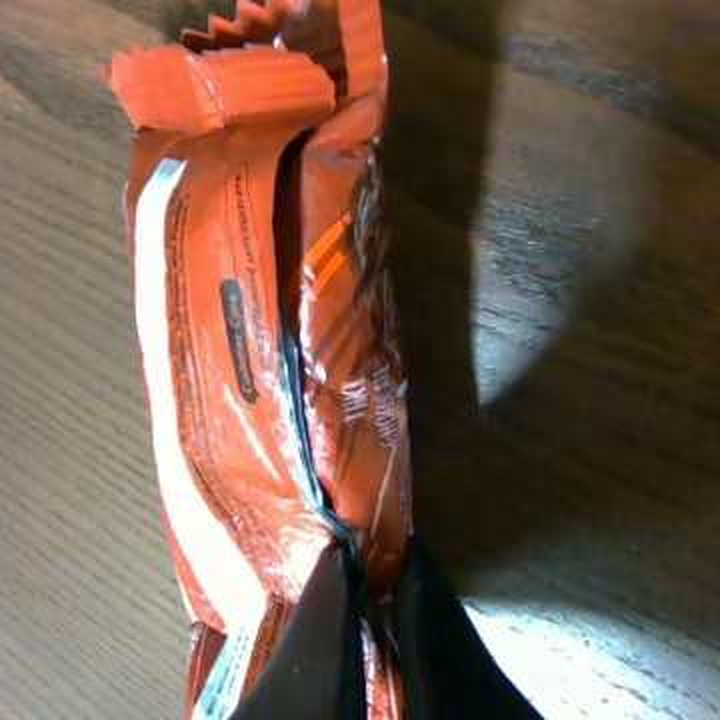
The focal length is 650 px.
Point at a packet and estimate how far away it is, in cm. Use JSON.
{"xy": [255, 101], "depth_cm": 7.8}
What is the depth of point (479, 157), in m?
0.080
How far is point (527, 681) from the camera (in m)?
0.097
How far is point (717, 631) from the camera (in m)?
0.082
